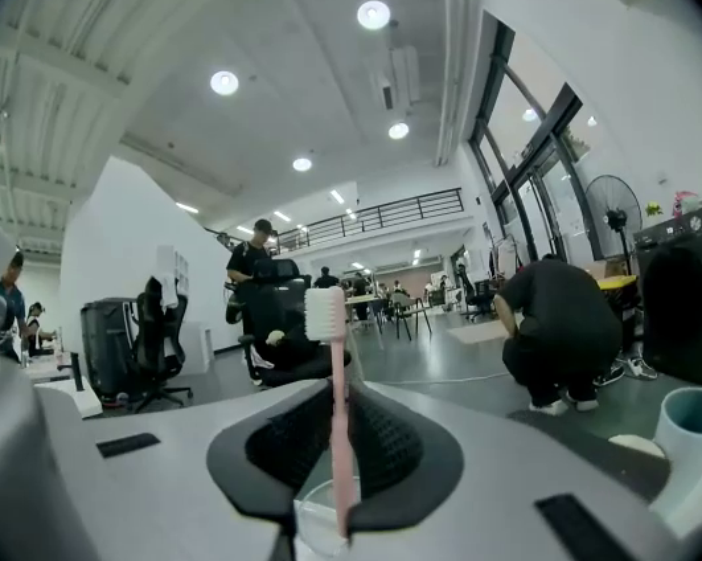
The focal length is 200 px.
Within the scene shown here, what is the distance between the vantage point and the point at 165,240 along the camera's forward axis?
2.692m

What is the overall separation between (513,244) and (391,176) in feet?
14.650

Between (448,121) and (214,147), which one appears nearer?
(448,121)

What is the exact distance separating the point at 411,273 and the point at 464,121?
16.689 feet

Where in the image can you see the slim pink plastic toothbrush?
[337,404]

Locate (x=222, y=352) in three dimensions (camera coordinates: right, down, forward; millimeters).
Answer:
(-2801, 1582, 3776)

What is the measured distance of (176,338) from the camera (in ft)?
4.591

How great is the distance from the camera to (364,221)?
6364mm

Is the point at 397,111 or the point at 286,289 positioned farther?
the point at 397,111

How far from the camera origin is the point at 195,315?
10.363 feet

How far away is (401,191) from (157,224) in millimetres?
6438

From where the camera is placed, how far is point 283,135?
5.000 metres

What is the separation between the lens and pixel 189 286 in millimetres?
3135

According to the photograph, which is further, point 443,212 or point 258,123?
point 443,212

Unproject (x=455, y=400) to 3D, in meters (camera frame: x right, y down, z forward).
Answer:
(0.695, 0.784, 1.128)

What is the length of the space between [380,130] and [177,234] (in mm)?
6024

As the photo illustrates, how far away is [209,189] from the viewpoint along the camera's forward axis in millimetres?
6320

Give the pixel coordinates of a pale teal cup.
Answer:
(694, 424)

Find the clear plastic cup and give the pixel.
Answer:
[317,515]

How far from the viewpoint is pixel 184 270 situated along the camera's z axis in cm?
286.7
